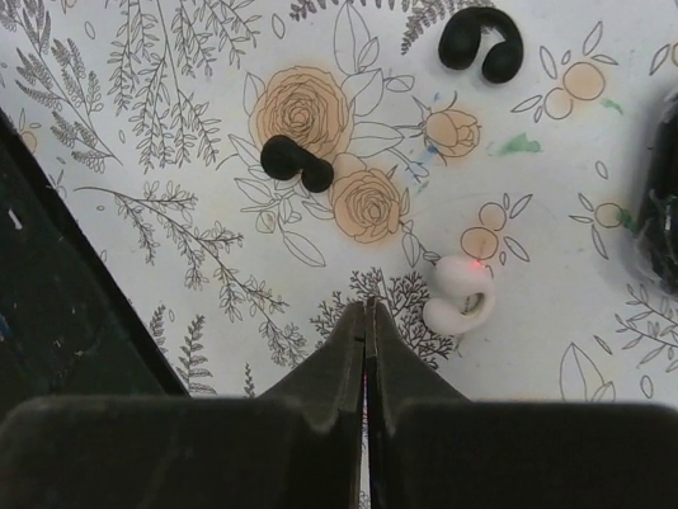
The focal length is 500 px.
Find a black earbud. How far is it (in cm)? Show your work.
Location: (460, 42)
Endpoints: (444, 28), (522, 55)
Size in pixels = √((522 − 444)² + (55 − 28)²) = 83 px
Physical size ≈ 2.6 cm
Distance = focal length × physical size / size in pixels = 500 × 2.6 / 83 = 15.7 cm
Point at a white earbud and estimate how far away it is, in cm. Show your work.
Location: (462, 277)
Endpoints: (451, 335), (472, 259)
Size in pixels = √((472 − 451)² + (335 − 259)²) = 79 px
Physical size ≈ 2.8 cm
Distance = focal length × physical size / size in pixels = 500 × 2.8 / 79 = 17.7 cm
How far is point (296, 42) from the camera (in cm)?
18.4
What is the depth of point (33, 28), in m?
0.221
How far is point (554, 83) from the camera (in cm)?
15.9
